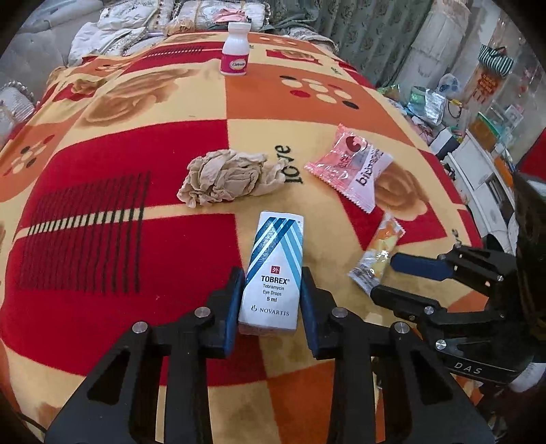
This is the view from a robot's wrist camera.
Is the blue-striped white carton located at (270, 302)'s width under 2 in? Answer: yes
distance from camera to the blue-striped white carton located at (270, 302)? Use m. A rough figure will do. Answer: 0.09 m
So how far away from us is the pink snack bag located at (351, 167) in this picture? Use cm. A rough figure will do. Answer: 19 cm
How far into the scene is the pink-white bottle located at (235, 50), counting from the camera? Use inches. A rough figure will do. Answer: 10 in
